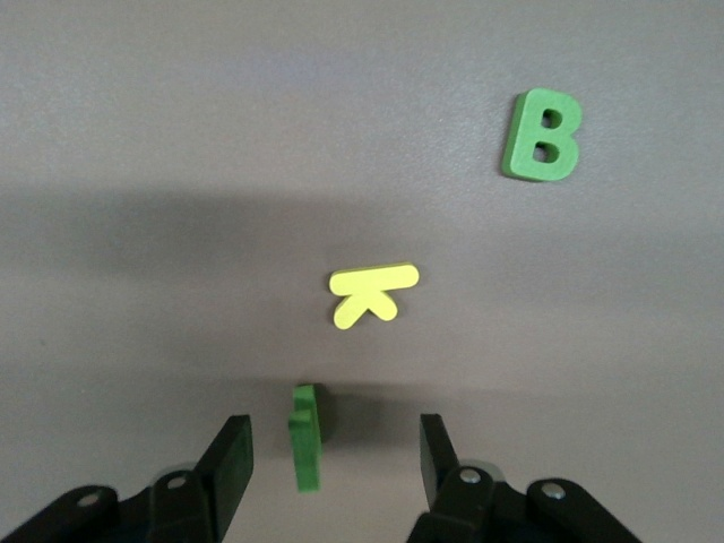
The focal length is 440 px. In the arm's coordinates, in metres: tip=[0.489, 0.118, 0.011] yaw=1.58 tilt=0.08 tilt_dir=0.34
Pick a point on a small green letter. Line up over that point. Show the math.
Small green letter: at (541, 106)
Spot straight below the gripper: (336, 408)
Error right in the image ~ 0.076 m
Error up in the image ~ 0.117 m
Image right, in the arm's axes = (cos(yaw), sin(yaw)) = (cos(1.58), sin(1.58)) = (-0.009, 1.000)
Image up, in the arm's axes = (-sin(yaw), cos(yaw)) = (-1.000, -0.009)
Move = error right * image right + error up * image up = 0.076 * (-0.009, 1.000) + 0.117 * (-1.000, -0.009) = (-0.118, 0.075) m
Target = tip + move = (0.489, 0.118) + (-0.118, 0.075) = (0.371, 0.193) m
Distance to move = sqrt((-0.118)**2 + 0.075**2) = 0.140 m
Lined up before moving (within 0.02 m)? 0.140 >= 0.02, so no
